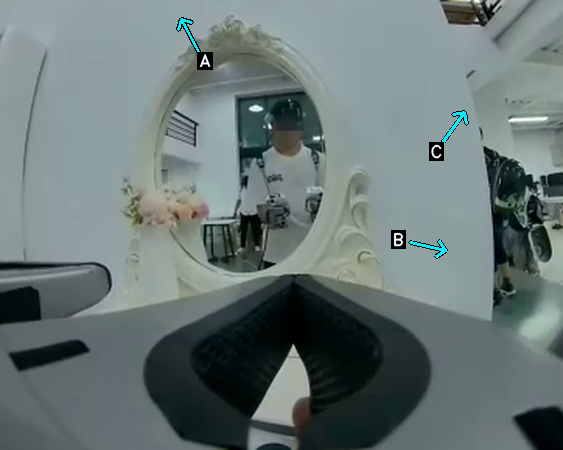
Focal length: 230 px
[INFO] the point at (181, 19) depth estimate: 51.6 centimetres
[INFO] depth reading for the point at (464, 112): 45.4 centimetres
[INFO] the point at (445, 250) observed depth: 50.0 centimetres
